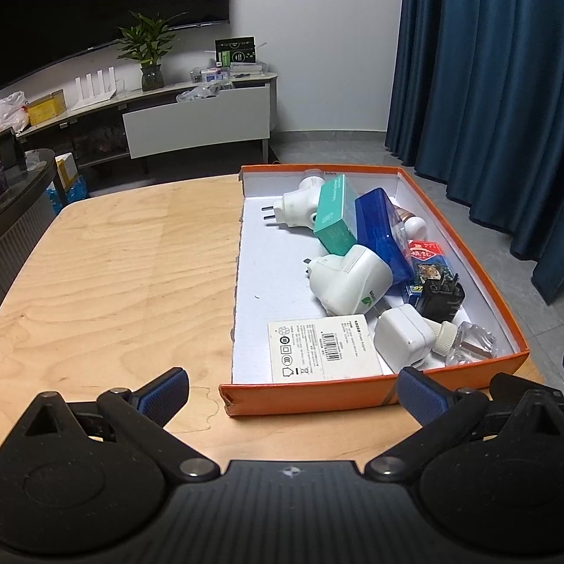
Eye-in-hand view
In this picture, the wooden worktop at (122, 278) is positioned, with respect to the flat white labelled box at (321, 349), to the left.
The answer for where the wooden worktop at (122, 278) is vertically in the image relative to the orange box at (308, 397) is up.
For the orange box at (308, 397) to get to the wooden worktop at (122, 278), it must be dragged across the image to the left.
